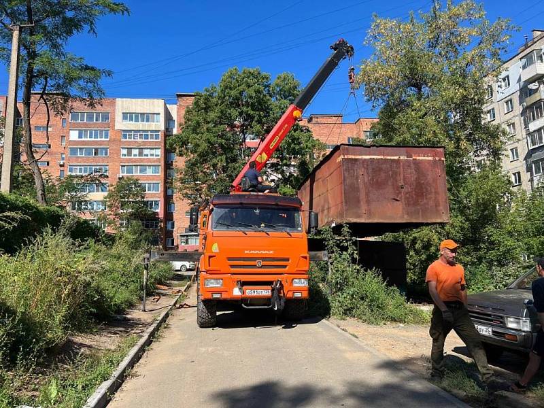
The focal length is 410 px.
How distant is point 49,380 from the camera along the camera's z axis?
4.97m

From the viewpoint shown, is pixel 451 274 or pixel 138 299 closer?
pixel 451 274

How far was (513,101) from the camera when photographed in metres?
39.4

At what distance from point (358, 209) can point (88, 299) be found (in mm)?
6490

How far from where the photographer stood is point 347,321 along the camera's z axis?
9.91m

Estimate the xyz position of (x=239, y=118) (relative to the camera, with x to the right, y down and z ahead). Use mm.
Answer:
(-2224, -5876, 28266)

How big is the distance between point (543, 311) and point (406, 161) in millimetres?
6415

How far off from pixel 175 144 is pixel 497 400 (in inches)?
1065

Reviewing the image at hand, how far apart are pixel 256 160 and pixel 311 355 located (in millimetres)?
8565

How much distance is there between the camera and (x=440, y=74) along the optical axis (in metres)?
21.2

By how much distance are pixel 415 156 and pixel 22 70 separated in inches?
701

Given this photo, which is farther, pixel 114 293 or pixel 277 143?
pixel 277 143

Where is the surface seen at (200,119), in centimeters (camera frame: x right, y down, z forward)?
(-488, -581, 2817)

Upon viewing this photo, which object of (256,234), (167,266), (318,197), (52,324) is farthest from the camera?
(167,266)

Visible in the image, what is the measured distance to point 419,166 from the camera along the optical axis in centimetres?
1064

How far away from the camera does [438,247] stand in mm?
17062

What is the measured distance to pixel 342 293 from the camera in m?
10.8

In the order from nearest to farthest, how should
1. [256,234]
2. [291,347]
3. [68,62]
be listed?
[291,347], [256,234], [68,62]

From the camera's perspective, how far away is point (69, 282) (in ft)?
23.5

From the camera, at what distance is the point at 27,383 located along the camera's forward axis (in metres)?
4.78

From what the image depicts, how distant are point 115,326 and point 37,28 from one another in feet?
52.4

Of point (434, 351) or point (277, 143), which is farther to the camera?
point (277, 143)

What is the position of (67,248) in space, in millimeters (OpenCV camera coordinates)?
(-4208, 917, 8453)
